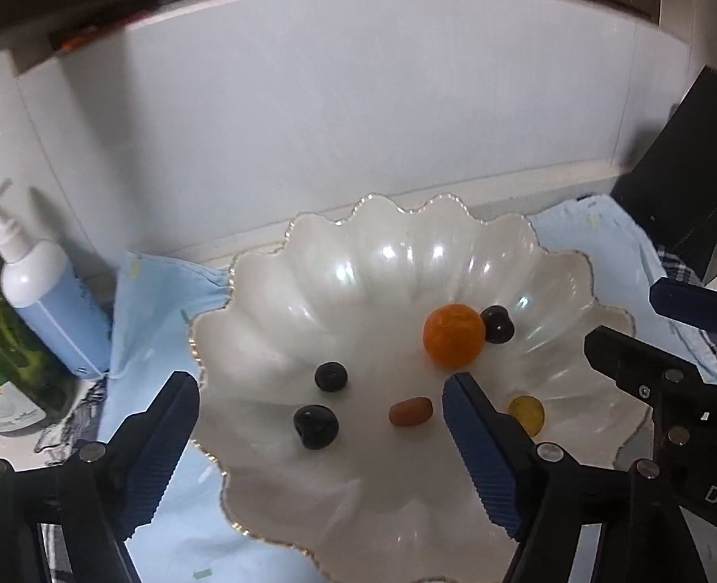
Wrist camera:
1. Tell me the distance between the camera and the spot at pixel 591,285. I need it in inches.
around 9.3 in
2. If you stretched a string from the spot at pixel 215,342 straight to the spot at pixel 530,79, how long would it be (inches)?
around 13.6 in
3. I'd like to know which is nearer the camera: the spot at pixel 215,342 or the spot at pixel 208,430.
the spot at pixel 208,430
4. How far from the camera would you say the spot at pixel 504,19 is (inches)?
around 9.3 in
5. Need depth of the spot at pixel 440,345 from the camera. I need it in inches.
around 9.9 in
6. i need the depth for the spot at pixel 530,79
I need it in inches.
around 11.2 in
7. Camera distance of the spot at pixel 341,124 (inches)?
around 10.5 in
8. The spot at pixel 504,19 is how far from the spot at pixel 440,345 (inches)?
around 10.6 in
